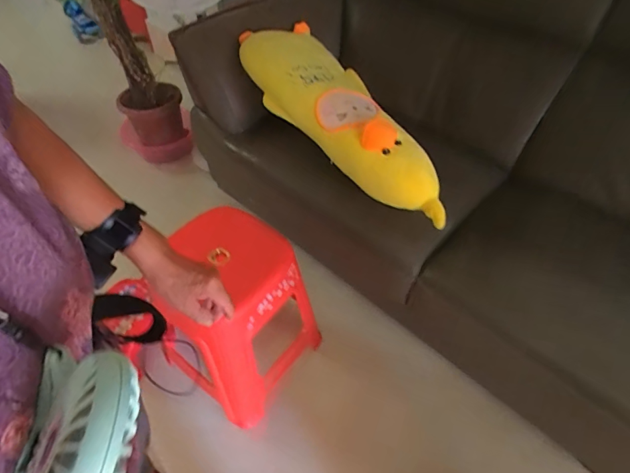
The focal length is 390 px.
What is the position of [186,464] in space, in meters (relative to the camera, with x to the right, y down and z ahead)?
(-0.338, 0.598, 1.029)

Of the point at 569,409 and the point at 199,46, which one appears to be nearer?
the point at 569,409

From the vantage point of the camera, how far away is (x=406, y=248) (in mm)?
1050

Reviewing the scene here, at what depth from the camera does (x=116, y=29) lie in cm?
147.3

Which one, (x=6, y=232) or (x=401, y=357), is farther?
(x=401, y=357)

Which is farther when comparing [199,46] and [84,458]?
[199,46]

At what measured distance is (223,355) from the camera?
0.86m

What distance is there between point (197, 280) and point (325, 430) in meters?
0.82

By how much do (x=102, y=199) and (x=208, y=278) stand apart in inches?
5.63

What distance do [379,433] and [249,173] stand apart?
2.904ft

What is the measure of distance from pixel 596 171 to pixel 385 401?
103.9 cm

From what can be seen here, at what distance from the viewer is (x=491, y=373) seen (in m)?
1.06

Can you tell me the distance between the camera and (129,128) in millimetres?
1787

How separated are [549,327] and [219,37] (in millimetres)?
1294

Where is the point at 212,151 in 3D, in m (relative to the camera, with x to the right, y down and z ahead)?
(-0.380, -0.318, 1.458)

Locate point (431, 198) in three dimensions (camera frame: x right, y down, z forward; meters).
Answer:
(0.276, -0.090, 0.926)

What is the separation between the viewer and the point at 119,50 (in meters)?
1.54

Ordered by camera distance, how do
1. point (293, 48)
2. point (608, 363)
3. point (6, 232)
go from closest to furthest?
point (6, 232), point (608, 363), point (293, 48)

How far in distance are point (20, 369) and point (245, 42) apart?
126.8cm

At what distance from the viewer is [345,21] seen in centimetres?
174.3

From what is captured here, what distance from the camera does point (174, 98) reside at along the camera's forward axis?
1.73 m

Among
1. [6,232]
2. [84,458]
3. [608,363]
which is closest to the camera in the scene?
[84,458]

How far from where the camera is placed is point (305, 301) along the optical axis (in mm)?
1031
